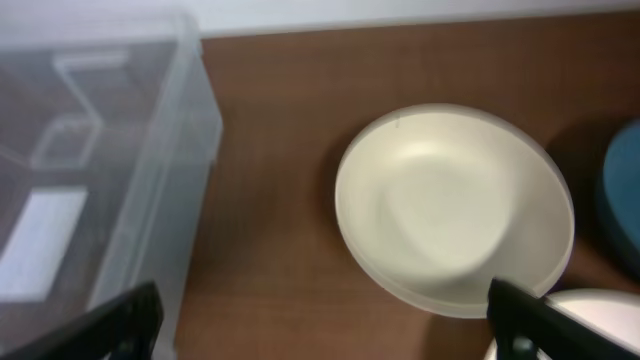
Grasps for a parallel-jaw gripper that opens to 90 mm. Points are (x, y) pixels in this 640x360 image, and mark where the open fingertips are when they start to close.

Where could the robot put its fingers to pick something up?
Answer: [[320, 223], [386, 204]]

